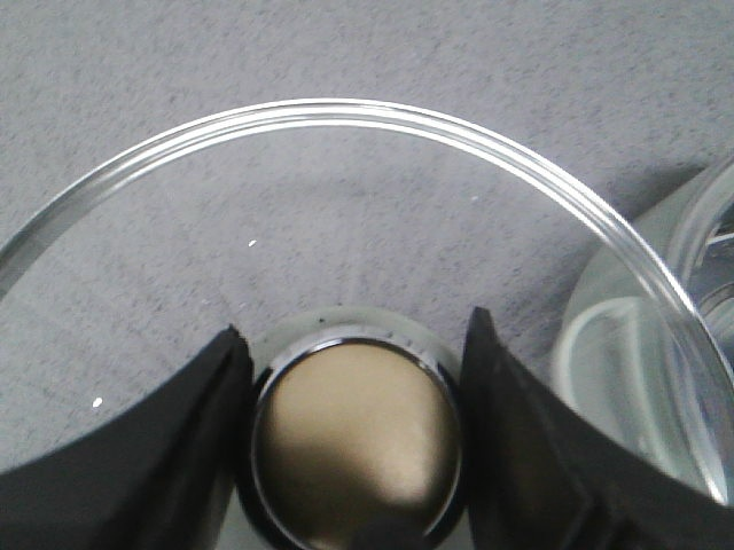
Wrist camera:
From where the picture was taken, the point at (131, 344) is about 13.9 inches away.
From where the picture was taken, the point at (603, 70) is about 16.9 inches away.
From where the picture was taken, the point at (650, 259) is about 7.3 inches away.
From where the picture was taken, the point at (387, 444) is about 4.0 inches away.
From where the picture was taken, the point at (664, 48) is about 17.2 inches away.
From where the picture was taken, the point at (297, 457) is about 4.0 inches away.
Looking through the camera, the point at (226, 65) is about 17.0 inches away.
